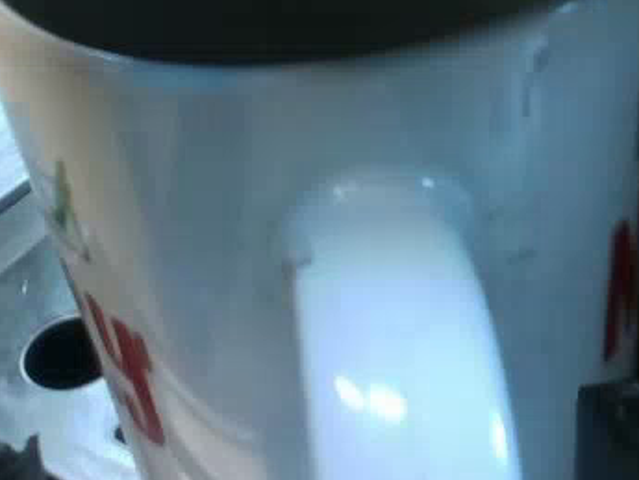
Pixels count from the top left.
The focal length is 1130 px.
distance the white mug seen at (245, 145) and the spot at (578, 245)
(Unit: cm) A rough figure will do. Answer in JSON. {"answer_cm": 4}
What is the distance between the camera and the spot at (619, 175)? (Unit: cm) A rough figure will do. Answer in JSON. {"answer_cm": 12}
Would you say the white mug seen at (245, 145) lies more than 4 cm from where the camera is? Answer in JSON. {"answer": true}
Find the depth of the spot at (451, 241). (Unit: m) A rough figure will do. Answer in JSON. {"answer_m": 0.10}
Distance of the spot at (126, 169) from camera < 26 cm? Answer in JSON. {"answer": true}
